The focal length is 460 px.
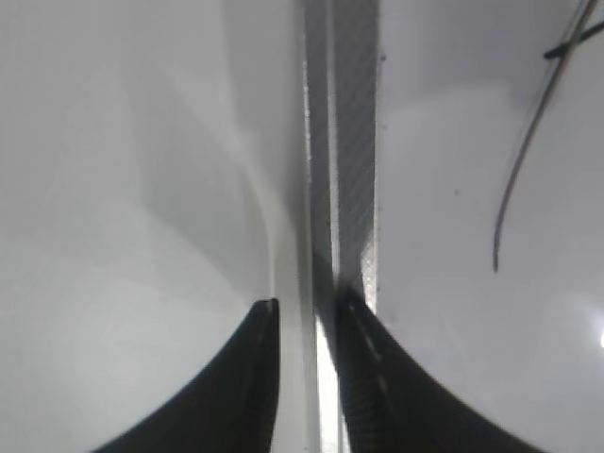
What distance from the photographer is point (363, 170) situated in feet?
0.350

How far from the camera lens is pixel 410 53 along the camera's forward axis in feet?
0.354

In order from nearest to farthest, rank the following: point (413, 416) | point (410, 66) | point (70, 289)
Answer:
1. point (413, 416)
2. point (410, 66)
3. point (70, 289)

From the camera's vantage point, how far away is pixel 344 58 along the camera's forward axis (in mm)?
98

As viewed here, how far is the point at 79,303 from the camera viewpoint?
0.132m

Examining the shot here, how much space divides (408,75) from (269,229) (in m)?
0.053

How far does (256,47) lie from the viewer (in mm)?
111

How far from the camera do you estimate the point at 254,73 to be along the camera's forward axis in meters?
0.113

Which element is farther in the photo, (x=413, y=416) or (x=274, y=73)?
(x=274, y=73)

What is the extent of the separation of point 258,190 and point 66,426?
0.321 ft

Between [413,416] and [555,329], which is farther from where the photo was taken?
[555,329]

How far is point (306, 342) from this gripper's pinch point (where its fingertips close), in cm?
1.8

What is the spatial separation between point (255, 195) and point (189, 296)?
3.6 cm

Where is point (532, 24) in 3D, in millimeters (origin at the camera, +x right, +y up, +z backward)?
(54, 44, -109)

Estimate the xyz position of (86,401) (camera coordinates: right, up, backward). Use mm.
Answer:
(-66, -58, -143)

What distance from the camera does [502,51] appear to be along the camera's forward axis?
4.38 inches

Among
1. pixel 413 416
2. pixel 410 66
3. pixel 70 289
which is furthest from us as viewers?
pixel 70 289

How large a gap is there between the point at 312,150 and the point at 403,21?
0.035 meters

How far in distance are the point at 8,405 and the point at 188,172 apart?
94mm

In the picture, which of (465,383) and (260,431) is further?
(465,383)

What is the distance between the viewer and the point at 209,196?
0.123 m

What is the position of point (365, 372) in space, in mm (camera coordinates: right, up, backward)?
(12, -30, -87)

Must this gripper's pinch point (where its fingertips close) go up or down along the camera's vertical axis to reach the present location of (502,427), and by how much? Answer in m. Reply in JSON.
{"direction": "down", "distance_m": 0.036}

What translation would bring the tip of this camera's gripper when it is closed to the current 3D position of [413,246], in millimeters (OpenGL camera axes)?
(27, 26, -5)

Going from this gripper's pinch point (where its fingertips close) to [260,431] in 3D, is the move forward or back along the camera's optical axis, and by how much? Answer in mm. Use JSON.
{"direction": "back", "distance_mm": 40}

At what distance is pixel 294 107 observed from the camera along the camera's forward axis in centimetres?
11.5
